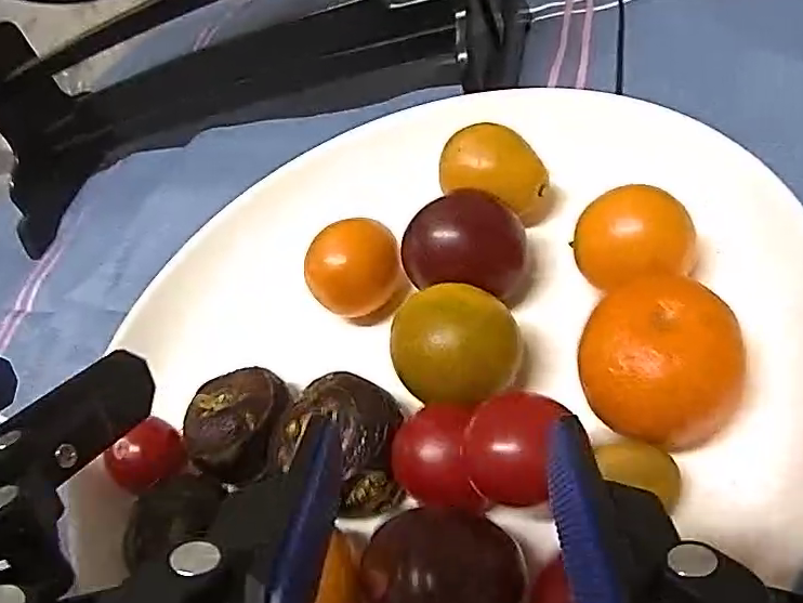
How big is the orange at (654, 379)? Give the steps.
Actual span ~ 4.3 cm
Endpoints: (636, 440), (686, 277)
Apparent span = sqrt((686 - 636)**2 + (440 - 277)**2) = 170 px
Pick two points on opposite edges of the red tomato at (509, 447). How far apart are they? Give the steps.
Actual span ~ 2.7 cm
Endpoints: (497, 503), (522, 392)
Apparent span = sqrt((522 - 497)**2 + (503 - 392)**2) = 114 px
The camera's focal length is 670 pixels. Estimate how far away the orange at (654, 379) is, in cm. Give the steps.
Depth = focal length * actual span / apparent span = 670 * 4.3 / 170 = 16.9 cm
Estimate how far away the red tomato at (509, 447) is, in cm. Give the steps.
Depth = focal length * actual span / apparent span = 670 * 2.7 / 114 = 15.9 cm
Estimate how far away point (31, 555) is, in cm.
8.7
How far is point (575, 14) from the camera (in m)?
0.367
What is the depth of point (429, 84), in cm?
37.0
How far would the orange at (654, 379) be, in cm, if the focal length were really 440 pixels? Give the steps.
Depth = focal length * actual span / apparent span = 440 * 4.3 / 170 = 11.1 cm
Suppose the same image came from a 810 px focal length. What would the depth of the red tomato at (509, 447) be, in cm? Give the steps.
Depth = focal length * actual span / apparent span = 810 * 2.7 / 114 = 19.2 cm
